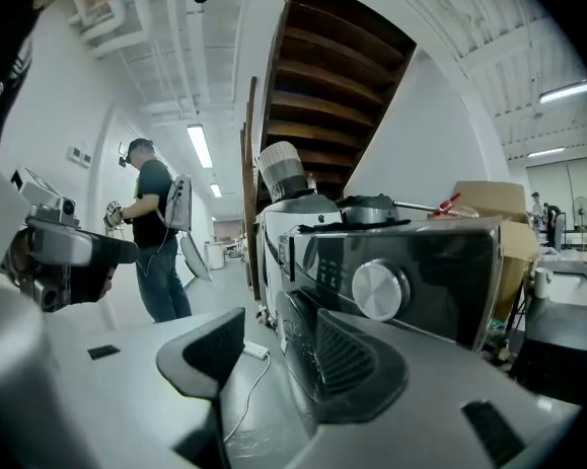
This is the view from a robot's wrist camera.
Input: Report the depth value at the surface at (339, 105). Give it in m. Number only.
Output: 1.2
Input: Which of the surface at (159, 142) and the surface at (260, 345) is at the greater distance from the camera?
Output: surface at (159, 142)
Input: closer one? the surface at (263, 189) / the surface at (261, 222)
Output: surface at (261, 222)
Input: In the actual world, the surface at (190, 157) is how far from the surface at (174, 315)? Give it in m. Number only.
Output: 2.8
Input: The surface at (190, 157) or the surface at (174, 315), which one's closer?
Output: surface at (174, 315)
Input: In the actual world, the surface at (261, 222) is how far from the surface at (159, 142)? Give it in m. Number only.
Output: 2.1
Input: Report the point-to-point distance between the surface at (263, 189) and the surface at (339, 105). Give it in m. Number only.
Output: 1.2
